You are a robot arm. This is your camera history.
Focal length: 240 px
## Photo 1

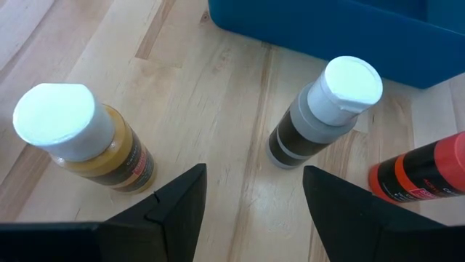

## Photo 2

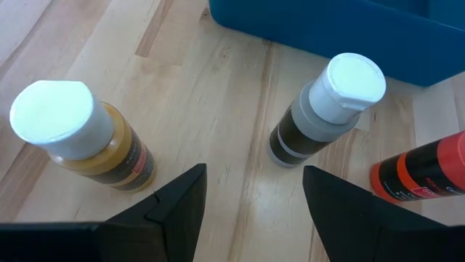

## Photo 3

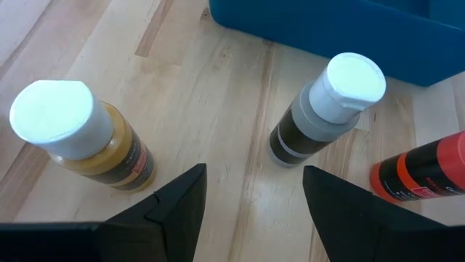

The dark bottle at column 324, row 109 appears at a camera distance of 10.8 cm.
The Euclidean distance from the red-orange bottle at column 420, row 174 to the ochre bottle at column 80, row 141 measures 18.4 cm.
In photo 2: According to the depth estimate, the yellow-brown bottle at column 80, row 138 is 8.4 cm from the camera.
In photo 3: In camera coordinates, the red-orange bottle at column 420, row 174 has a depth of 14.5 cm.
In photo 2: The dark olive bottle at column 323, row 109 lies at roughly 10.8 cm from the camera.
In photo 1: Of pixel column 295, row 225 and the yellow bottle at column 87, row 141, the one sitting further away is pixel column 295, row 225.
